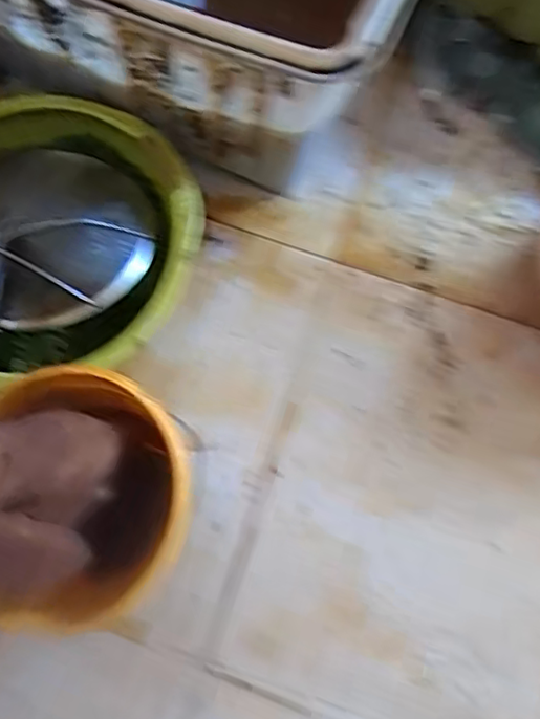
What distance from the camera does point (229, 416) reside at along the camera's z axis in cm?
98.2

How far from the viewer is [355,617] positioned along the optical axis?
0.98m

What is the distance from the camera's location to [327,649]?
0.97 metres

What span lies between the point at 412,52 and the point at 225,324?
1.834 ft

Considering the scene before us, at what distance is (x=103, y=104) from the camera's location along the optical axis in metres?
0.84

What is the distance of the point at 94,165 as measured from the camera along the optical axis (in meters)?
0.89

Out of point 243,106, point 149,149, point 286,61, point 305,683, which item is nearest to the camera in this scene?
point 286,61

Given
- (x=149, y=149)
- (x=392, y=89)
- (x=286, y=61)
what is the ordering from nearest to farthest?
(x=286, y=61), (x=149, y=149), (x=392, y=89)

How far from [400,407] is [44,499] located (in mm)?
568

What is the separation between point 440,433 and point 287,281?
1.035 ft

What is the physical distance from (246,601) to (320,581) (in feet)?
0.34

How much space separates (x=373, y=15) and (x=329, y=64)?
0.243 ft

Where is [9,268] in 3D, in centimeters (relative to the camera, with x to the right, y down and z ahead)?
(-30.9, -10.9, 75.9)

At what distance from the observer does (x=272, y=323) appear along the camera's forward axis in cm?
100.8

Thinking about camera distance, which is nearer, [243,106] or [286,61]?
[286,61]

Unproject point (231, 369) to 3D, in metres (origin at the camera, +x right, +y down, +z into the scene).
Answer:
(-0.059, 0.009, 0.995)

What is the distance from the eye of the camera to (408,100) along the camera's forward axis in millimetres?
1090

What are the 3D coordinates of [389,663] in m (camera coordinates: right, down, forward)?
(0.155, 0.392, 0.971)

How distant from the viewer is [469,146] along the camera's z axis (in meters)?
1.09

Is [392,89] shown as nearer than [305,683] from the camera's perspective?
No

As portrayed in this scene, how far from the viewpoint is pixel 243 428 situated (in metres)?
0.98

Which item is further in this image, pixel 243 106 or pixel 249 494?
pixel 249 494

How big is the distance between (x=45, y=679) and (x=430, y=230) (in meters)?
0.84
